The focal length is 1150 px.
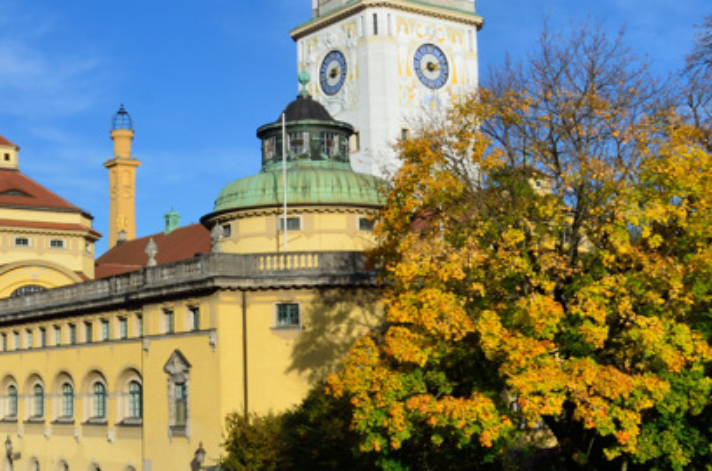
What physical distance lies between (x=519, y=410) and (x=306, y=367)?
34.4ft

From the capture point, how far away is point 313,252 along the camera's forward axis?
1346 inches

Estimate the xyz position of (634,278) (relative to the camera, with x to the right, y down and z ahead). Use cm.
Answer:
(533, 82, 2283)

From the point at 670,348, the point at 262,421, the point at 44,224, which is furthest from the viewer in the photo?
the point at 44,224

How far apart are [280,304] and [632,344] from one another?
13.3 metres

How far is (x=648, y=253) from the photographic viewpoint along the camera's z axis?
23.4m

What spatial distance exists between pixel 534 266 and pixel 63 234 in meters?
39.2

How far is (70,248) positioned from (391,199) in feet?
118

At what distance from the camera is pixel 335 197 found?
38.4 m

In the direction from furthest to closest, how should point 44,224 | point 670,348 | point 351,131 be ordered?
1. point 44,224
2. point 351,131
3. point 670,348

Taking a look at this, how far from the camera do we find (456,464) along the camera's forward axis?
86.6 ft

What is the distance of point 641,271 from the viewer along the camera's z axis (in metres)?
23.3

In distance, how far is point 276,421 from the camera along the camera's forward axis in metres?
31.4

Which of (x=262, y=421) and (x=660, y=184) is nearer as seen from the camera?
(x=660, y=184)

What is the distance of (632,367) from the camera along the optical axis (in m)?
23.3

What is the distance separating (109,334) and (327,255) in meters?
9.76

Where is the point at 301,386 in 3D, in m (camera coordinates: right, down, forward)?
(-1.63, 4.44, 34.03)

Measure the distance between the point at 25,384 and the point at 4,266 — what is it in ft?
34.3

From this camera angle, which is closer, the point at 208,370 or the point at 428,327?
the point at 428,327

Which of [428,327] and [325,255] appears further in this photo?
[325,255]

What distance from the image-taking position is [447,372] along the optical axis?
25.3 m

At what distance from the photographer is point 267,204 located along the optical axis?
124 ft

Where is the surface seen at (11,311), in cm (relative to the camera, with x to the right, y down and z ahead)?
(-1392, 308, 4574)
